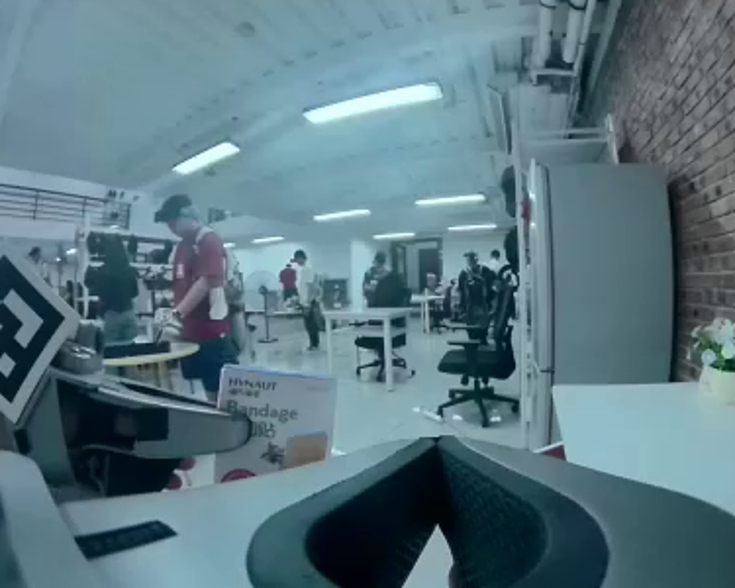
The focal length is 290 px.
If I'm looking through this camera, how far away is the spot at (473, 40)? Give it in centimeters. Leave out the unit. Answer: 154.7
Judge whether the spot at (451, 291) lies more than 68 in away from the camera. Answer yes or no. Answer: Yes
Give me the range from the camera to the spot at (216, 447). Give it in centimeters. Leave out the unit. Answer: 19.1
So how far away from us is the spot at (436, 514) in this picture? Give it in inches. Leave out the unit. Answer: 3.8
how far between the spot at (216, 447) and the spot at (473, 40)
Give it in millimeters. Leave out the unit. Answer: 2400
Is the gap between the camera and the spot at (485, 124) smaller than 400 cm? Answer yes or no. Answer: Yes
